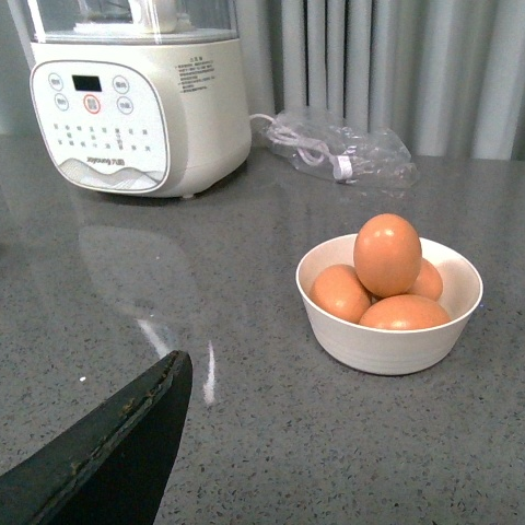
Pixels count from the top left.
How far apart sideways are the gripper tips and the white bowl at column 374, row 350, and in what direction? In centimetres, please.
1.9 cm to the right
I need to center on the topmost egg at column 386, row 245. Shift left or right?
right
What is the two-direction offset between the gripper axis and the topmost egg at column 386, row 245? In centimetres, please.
2.7 cm to the right / 4.6 cm down
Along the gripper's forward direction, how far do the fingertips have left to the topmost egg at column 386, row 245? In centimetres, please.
15.0 cm
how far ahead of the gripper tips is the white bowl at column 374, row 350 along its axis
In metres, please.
0.112 m
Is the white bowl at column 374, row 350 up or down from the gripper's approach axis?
down
